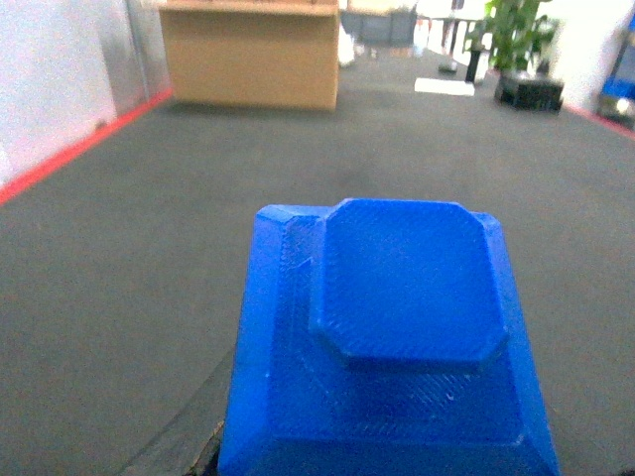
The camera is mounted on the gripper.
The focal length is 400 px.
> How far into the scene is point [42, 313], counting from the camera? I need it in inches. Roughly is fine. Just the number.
16
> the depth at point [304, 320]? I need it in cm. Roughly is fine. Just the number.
6
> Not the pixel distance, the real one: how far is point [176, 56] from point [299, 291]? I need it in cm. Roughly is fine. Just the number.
119
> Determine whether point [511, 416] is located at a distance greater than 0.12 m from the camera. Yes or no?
No
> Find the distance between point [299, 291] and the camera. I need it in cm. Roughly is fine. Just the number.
6
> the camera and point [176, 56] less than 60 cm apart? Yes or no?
No
